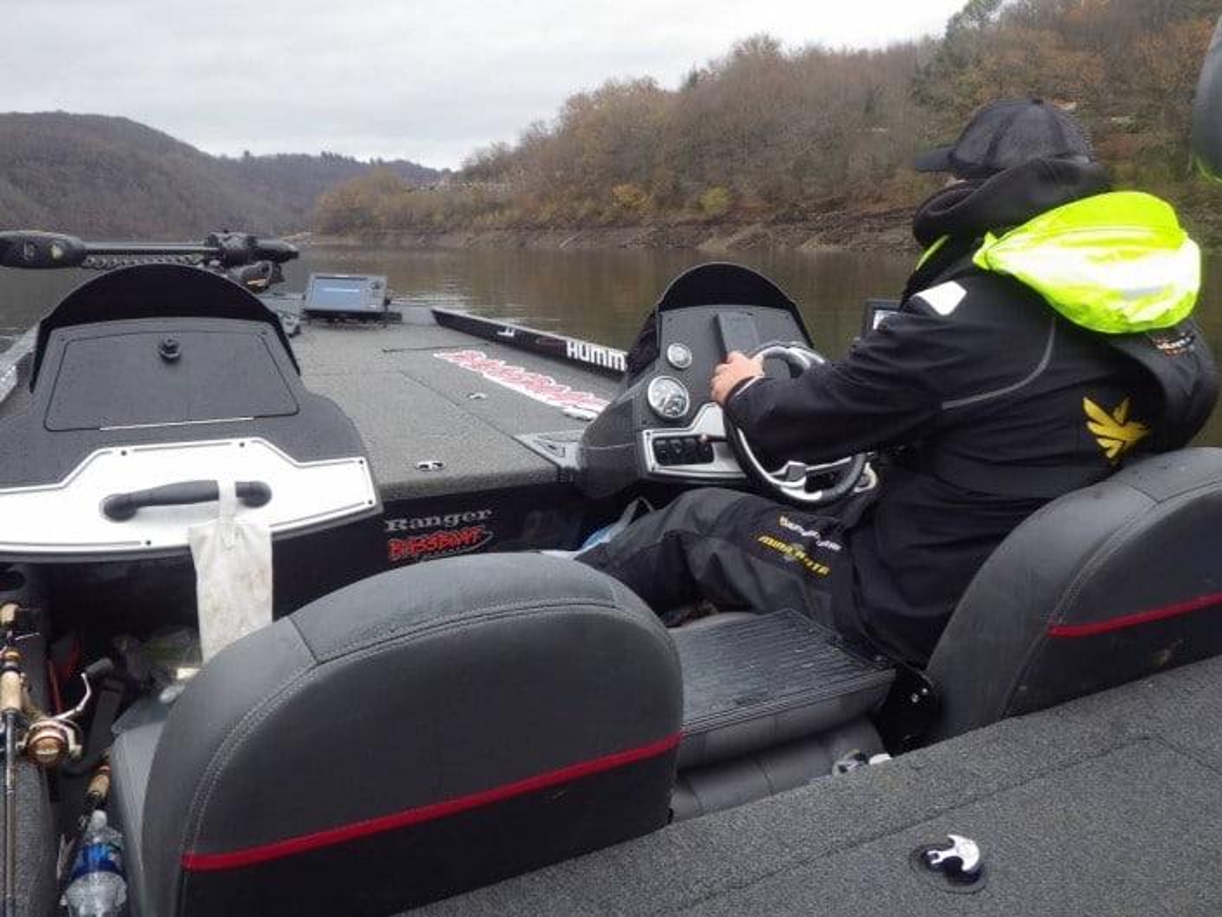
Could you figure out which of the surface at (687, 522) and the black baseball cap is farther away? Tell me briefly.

Farther: the surface at (687, 522)

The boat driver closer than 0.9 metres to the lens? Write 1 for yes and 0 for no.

0

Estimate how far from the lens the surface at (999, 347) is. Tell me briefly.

Estimated at 1.8 metres.

